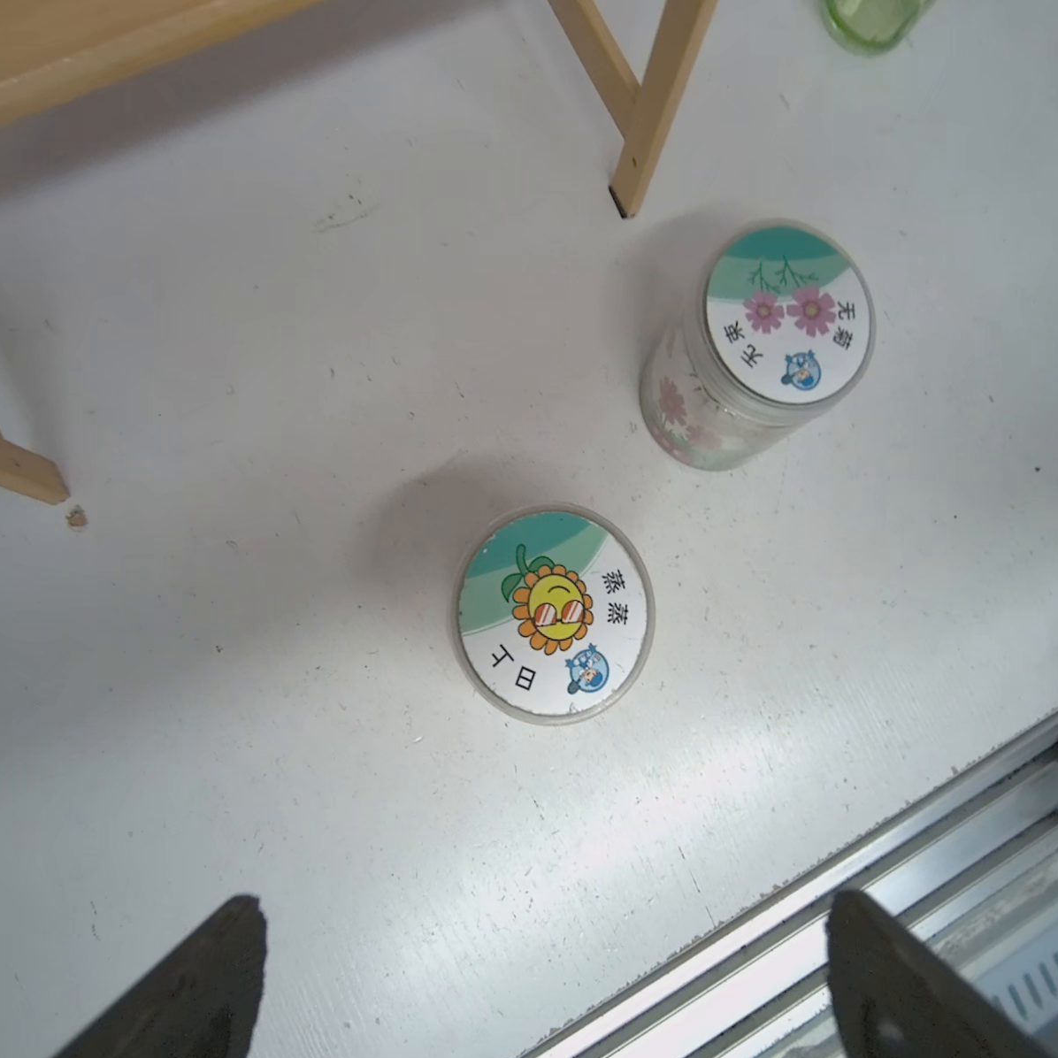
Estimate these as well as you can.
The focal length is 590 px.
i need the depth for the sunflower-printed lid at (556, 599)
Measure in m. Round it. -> About 0.24 meters
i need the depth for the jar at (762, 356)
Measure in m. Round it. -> About 0.25 meters
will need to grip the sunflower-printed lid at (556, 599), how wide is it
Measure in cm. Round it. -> About 8 centimeters
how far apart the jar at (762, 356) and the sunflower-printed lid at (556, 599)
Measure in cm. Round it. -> About 13 centimeters
